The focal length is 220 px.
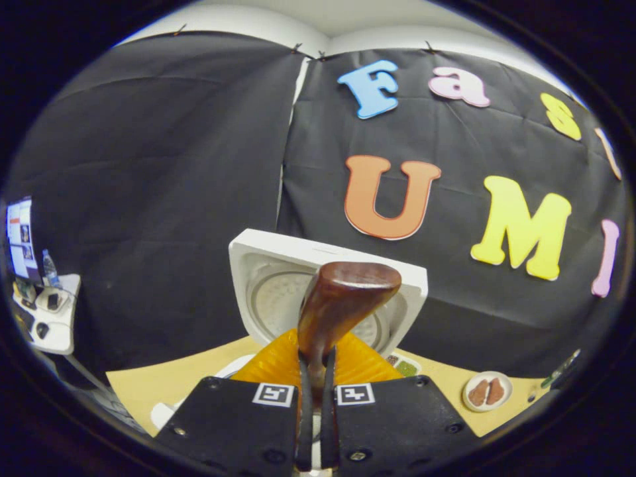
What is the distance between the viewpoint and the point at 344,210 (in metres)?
0.700

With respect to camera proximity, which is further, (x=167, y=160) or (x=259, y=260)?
(x=167, y=160)

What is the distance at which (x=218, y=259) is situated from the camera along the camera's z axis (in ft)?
2.542

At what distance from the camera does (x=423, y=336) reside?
58.7 cm

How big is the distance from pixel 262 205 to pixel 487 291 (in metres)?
0.834

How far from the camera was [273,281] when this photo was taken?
210 mm

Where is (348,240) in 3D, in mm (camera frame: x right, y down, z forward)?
(101, 9, 711)

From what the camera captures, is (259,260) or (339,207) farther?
(339,207)

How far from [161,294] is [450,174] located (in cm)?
125.1

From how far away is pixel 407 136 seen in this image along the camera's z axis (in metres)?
0.595

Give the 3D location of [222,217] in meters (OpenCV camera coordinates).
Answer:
(-0.359, -0.091, 0.747)

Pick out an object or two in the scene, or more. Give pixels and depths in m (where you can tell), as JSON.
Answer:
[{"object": "spoon", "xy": [338, 305], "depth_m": 0.078}, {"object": "lid", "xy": [285, 265], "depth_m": 0.193}, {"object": "small plate", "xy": [487, 391]}]

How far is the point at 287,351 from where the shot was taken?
106mm

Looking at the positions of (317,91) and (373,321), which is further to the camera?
(317,91)

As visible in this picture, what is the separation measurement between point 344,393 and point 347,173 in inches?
27.58

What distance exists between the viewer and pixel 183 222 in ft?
2.498

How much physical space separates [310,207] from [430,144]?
0.494 m

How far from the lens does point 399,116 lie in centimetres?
58.6
